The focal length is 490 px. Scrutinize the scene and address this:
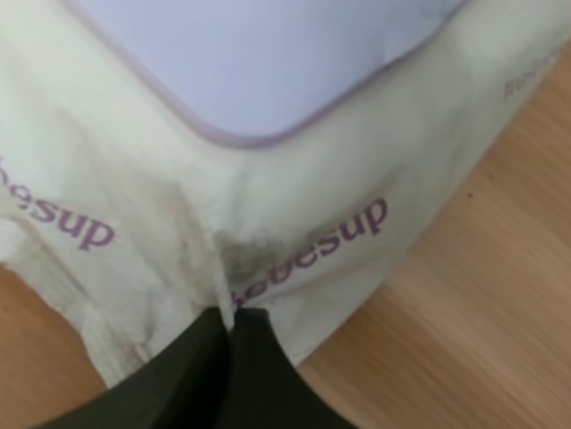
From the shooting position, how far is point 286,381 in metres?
0.085

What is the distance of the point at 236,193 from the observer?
0.118 metres

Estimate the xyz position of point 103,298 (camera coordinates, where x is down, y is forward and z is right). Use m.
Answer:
(0.023, 0.135, -0.050)

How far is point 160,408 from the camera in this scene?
7.2 cm

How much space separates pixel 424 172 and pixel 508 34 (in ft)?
0.171

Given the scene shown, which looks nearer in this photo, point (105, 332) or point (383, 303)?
point (105, 332)

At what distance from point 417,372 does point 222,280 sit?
0.087 m

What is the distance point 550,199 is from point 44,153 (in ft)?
0.644

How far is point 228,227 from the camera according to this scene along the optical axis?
0.118 meters

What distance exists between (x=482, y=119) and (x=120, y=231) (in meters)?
0.112

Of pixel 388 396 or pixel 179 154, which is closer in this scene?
pixel 179 154

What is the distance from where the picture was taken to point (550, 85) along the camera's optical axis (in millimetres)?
242

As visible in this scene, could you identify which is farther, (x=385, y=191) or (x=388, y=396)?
(x=388, y=396)

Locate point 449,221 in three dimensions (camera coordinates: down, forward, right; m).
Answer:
(0.003, 0.197, 0.066)

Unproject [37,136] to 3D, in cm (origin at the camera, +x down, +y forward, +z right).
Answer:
(-2.0, 12.7, -6.4)

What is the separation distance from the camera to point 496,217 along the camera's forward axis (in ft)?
0.660

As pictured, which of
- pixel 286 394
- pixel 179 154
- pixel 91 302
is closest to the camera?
pixel 286 394

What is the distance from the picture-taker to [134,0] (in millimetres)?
123

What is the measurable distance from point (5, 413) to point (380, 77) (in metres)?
0.139

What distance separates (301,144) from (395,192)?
3.4 centimetres

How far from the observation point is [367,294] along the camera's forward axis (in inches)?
6.59

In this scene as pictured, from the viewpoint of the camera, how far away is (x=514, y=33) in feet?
0.490

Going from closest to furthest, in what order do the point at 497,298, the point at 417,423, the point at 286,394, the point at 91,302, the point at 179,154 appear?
1. the point at 286,394
2. the point at 179,154
3. the point at 91,302
4. the point at 417,423
5. the point at 497,298
